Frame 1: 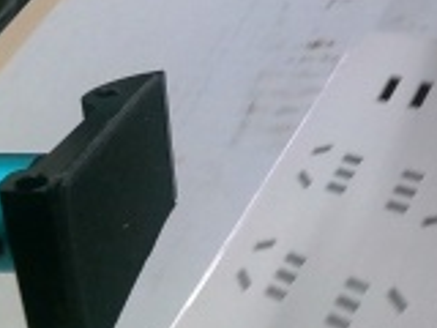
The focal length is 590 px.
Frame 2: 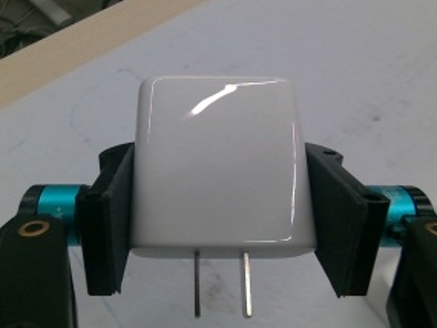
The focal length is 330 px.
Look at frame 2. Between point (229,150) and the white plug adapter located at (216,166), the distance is 0.6 cm.
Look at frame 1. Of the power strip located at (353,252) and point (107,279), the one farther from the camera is the power strip located at (353,252).
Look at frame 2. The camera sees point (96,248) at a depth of 7.5 cm.
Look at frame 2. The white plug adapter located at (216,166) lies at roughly 9.4 cm from the camera.
